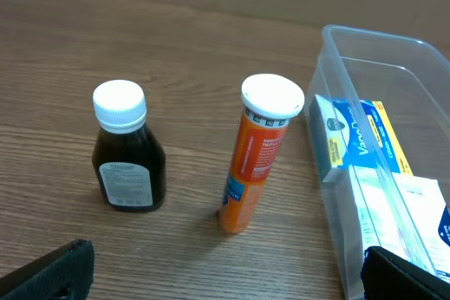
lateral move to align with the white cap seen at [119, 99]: Left: 0.063 m.
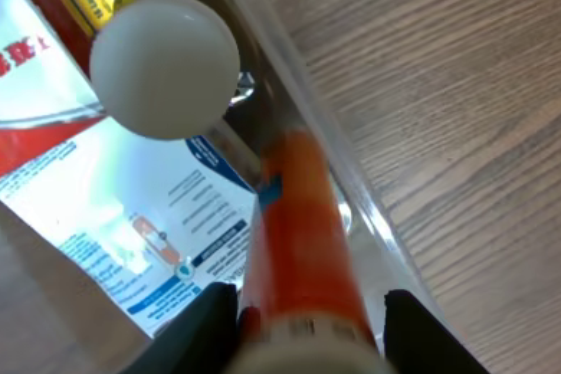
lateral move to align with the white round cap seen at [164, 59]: Left: 0.028 m.
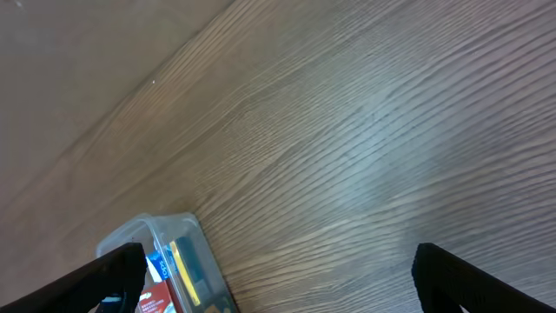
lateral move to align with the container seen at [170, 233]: Left: 0.158 m.
